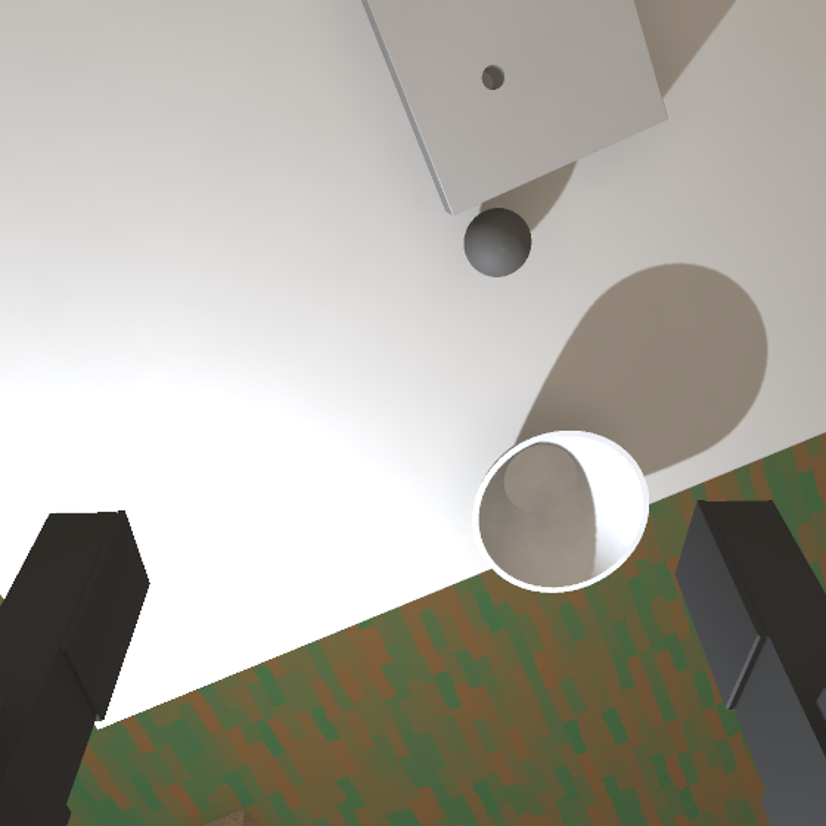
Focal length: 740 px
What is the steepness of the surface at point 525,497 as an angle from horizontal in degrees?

Around 0 deg.

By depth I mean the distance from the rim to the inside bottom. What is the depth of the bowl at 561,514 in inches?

Around 2 inches.

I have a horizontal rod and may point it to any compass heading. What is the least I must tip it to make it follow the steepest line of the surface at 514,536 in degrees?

Around 62 deg.

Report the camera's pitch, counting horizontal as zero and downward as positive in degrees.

Around 71 deg.

